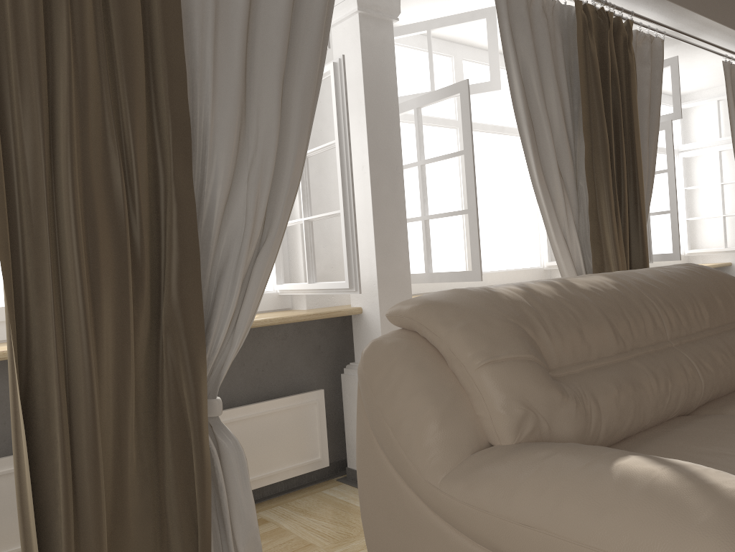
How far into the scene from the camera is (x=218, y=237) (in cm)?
197

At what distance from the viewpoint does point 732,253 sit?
5430mm

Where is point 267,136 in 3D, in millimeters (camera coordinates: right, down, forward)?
(-318, -441, 2022)

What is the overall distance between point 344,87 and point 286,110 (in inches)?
15.1

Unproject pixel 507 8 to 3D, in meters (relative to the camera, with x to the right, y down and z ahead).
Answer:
(0.62, -1.18, 2.81)

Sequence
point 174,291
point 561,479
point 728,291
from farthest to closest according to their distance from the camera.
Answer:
point 728,291, point 174,291, point 561,479

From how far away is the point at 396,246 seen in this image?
9.37ft

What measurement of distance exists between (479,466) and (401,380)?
297 millimetres

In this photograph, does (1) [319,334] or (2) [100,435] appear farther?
(1) [319,334]

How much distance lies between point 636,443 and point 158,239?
1.43m

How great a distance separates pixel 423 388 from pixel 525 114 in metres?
1.75

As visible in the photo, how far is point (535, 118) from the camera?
117 inches

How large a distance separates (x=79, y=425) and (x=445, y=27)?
261 centimetres

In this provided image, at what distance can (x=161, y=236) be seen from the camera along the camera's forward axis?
183 centimetres

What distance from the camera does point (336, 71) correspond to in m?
2.44

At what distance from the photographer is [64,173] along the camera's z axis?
5.14ft

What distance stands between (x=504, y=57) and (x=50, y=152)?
1.98m

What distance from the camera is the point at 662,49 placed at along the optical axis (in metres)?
3.72

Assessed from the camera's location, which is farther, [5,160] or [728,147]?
[728,147]

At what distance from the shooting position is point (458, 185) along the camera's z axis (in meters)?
3.86

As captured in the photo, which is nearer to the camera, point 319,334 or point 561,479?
point 561,479

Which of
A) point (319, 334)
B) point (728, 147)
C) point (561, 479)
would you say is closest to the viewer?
point (561, 479)

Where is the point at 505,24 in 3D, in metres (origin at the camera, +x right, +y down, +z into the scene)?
(0.61, -1.11, 2.82)
